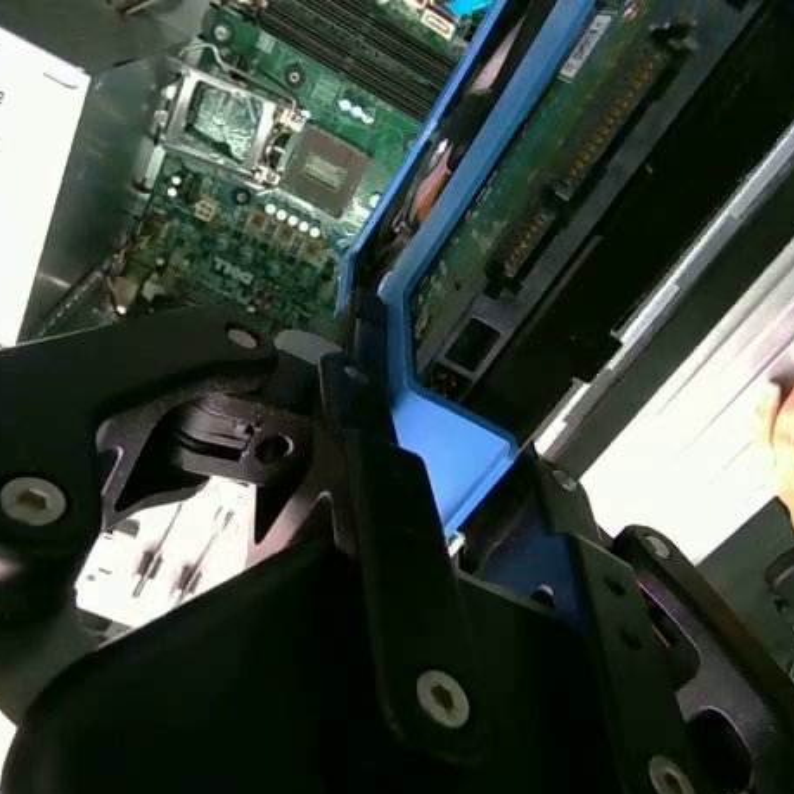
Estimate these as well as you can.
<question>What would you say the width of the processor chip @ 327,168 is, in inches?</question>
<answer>~1.6 in</answer>
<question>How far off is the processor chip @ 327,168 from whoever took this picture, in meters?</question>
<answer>~0.398 m</answer>
